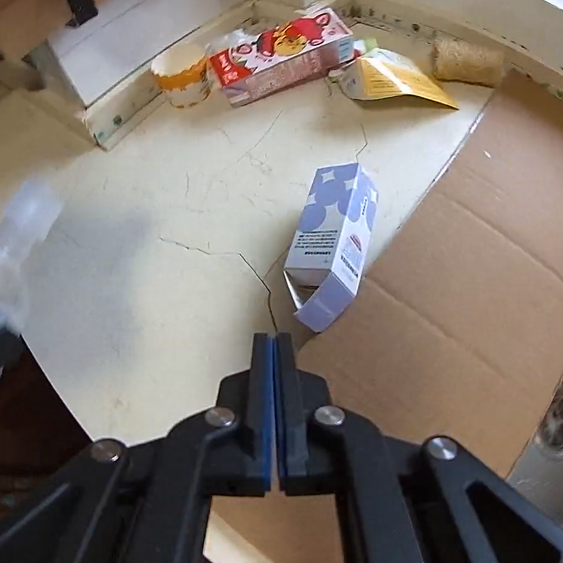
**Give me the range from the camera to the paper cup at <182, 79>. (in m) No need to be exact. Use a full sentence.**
The paper cup at <182, 79> lies at roughly 0.33 meters from the camera.

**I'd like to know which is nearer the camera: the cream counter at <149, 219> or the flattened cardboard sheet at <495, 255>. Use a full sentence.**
In the comparison between the cream counter at <149, 219> and the flattened cardboard sheet at <495, 255>, the closer to the camera is the flattened cardboard sheet.

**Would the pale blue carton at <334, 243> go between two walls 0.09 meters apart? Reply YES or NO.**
YES

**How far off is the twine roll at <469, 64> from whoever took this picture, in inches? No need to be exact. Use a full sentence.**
The depth of the twine roll at <469, 64> is 12 inches.

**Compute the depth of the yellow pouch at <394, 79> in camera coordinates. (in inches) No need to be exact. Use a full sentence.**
The depth of the yellow pouch at <394, 79> is 11 inches.

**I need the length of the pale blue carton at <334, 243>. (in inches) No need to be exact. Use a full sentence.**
The maximum extent of the pale blue carton at <334, 243> is roughly 4 inches.

